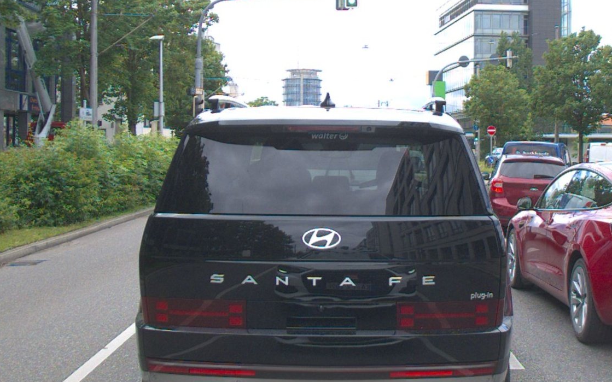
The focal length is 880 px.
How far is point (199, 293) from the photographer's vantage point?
3.77m

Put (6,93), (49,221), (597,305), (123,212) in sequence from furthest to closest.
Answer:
1. (6,93)
2. (123,212)
3. (49,221)
4. (597,305)

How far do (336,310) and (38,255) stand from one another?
11.0m

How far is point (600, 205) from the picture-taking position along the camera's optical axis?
7790mm

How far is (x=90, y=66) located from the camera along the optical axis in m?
42.4

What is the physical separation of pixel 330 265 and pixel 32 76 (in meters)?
44.6

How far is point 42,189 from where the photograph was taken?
16112mm

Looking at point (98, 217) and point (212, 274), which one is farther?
point (98, 217)

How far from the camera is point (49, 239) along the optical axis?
49.5 ft

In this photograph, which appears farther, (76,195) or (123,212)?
(123,212)

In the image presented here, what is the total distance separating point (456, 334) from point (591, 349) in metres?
3.40

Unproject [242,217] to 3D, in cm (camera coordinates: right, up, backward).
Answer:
(-27, -11, -380)

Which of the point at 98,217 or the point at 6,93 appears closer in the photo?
the point at 98,217

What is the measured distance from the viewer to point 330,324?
3.79m

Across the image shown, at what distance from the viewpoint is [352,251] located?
3725 millimetres

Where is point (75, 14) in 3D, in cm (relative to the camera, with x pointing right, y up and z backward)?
(-1153, 845, -4471)

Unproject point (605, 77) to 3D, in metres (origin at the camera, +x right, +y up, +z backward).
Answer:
(19.63, 7.11, -56.68)

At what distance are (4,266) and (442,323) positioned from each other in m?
10.1

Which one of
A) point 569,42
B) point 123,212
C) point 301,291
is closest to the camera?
point 301,291

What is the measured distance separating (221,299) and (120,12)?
38.5 m

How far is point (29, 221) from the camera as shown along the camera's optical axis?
52.3 feet

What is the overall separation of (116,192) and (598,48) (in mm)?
51311

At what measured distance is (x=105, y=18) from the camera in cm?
4169
